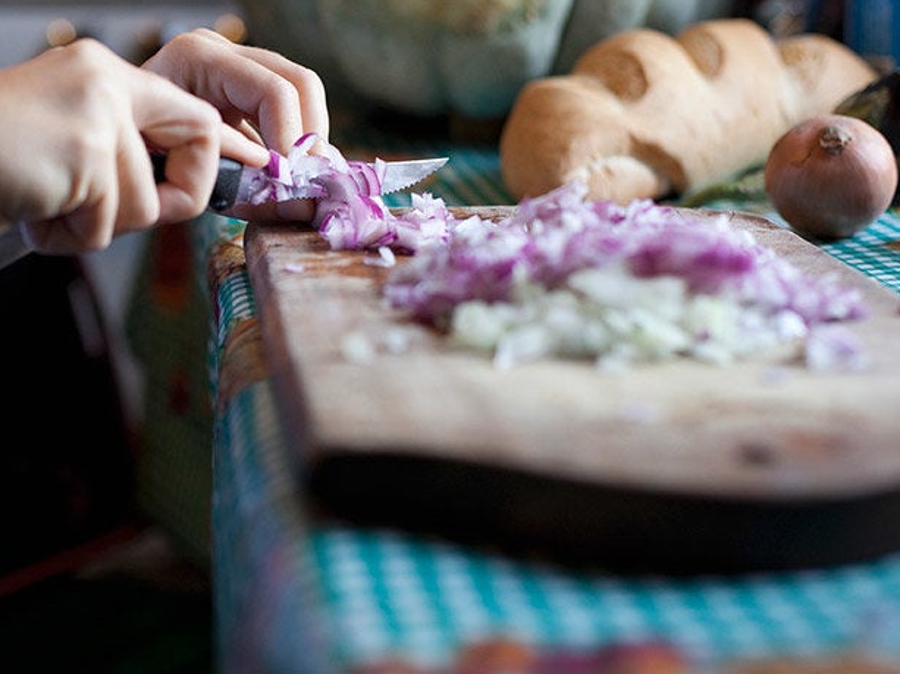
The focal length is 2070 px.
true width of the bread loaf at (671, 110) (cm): 8.8
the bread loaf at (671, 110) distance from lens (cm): 109.5
